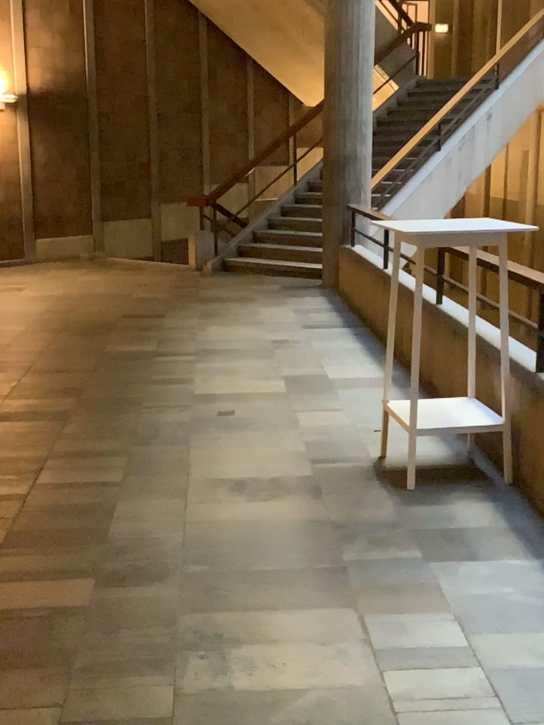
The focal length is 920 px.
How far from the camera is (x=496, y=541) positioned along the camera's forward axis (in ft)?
11.9

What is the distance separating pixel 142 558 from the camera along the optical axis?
3480 mm

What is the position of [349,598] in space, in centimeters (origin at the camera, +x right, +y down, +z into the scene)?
(27, 80, 319)

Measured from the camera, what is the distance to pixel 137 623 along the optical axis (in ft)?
9.92

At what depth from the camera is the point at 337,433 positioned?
16.1 ft

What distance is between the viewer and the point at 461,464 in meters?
4.43

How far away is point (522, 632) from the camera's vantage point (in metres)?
2.97

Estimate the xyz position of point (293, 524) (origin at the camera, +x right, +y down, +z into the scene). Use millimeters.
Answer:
(88, 657, 3792)

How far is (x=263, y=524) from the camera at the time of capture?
3.79 metres

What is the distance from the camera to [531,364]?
416 cm

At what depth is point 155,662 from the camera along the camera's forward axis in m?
2.81

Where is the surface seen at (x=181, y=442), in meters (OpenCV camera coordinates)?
(-0.46, 0.41, 4.75)
